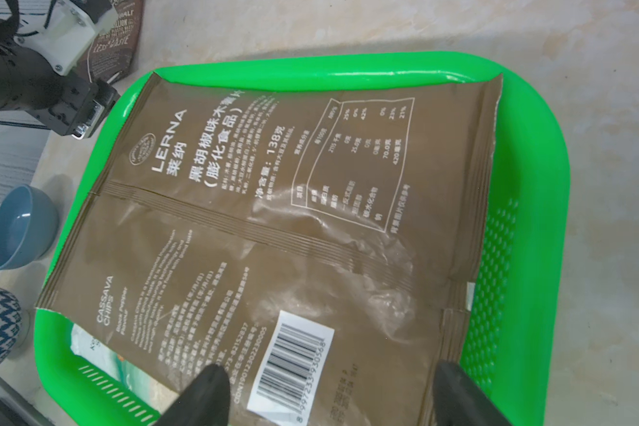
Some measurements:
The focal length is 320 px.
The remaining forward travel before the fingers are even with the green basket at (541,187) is 2.7in.
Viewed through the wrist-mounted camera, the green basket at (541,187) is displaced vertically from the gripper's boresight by 0.9in up.
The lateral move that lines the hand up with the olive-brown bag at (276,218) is 1.3in left.
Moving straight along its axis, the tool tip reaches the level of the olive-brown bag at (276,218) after 3.8in.
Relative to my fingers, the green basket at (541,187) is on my right.
